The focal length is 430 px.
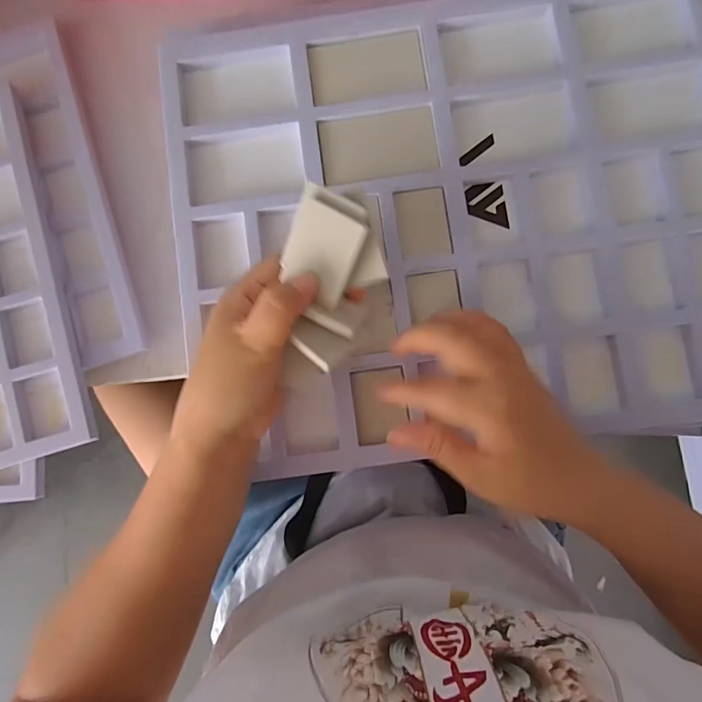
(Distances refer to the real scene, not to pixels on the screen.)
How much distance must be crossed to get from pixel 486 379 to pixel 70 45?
52.0cm

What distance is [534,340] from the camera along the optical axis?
318 mm

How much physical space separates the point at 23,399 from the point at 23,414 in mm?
13

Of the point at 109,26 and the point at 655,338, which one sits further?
the point at 109,26

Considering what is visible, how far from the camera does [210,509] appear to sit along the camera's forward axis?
0.261 meters

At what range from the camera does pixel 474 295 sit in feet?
1.046

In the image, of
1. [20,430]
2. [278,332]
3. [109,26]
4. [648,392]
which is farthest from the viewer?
[109,26]

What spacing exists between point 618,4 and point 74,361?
1.748ft

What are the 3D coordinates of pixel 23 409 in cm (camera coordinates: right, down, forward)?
(-28.2, 5.0, 38.2)

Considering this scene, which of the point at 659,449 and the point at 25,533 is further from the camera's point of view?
the point at 25,533

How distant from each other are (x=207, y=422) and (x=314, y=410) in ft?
0.307

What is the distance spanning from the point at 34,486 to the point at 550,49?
1.882 ft

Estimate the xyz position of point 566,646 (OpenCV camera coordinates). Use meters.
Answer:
(0.098, 0.134, 0.198)

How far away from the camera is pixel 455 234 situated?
32.1 centimetres

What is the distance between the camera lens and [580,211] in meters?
0.316

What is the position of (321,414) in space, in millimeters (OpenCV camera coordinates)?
(-21, 45, 314)

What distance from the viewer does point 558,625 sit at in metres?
0.214

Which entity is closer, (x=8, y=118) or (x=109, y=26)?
(x=8, y=118)

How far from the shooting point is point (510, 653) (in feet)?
0.647

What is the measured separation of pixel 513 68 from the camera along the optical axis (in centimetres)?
34.1

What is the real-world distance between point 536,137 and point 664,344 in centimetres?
17.9

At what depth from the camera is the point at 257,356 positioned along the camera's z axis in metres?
0.235

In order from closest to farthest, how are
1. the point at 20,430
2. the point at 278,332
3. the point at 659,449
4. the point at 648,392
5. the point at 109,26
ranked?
the point at 278,332
the point at 648,392
the point at 20,430
the point at 109,26
the point at 659,449
